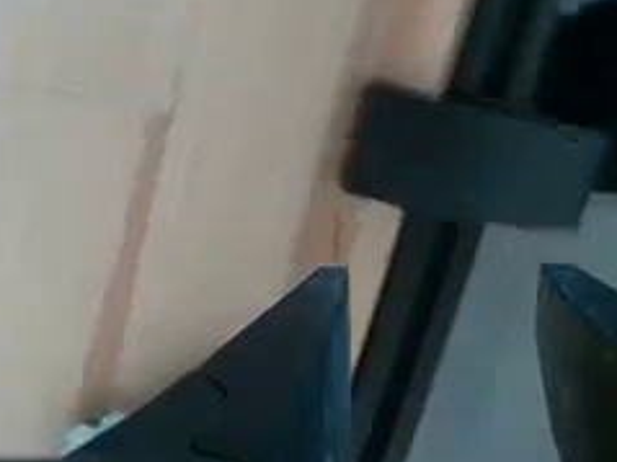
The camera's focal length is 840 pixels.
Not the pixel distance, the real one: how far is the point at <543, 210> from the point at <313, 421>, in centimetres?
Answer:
12.2 centimetres
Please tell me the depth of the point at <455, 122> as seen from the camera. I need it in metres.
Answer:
0.169 metres
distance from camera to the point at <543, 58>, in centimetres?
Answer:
17.4 centimetres
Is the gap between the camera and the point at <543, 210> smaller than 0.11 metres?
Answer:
no
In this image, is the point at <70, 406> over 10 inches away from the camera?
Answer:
no
